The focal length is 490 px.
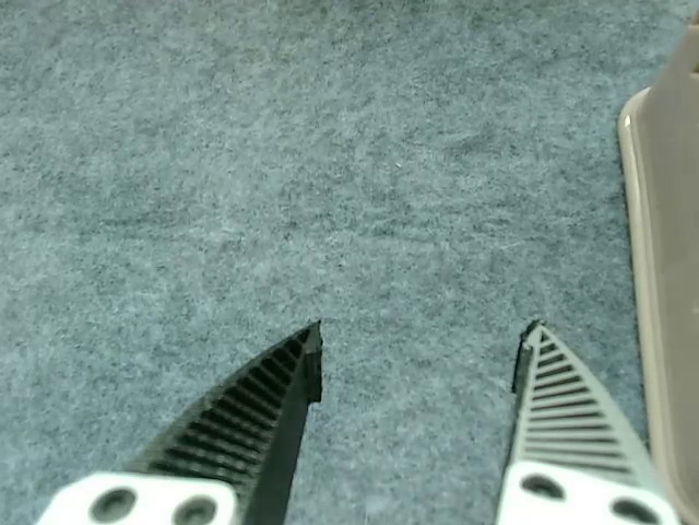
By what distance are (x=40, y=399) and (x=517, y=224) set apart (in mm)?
176

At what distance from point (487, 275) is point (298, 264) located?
65 mm

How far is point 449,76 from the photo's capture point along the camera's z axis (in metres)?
0.190

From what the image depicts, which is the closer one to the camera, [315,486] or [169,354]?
[315,486]

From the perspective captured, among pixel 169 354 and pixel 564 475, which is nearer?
pixel 564 475

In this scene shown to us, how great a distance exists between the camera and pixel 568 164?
171 millimetres

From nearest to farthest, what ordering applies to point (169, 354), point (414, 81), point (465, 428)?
point (465, 428), point (169, 354), point (414, 81)

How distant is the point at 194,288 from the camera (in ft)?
0.585

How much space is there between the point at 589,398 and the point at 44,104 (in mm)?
239

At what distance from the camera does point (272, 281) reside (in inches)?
6.86

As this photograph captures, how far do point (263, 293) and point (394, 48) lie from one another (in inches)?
4.36

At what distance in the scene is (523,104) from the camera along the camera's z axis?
18.1cm

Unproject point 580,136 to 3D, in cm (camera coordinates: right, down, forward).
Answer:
(8.1, -4.4, 17.4)

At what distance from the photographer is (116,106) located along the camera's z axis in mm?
211

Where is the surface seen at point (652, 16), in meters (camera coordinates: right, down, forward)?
(0.114, -0.092, 0.184)

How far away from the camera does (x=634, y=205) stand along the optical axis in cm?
16.1

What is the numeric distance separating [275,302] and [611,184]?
0.121 metres

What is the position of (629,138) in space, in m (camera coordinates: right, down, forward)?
(0.095, -0.042, 0.167)

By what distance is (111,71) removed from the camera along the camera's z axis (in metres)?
0.218

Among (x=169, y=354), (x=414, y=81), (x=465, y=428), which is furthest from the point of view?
(x=414, y=81)

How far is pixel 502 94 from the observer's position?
0.603 feet

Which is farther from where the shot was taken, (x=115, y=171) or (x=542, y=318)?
(x=115, y=171)

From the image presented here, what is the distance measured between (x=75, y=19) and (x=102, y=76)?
0.041 metres
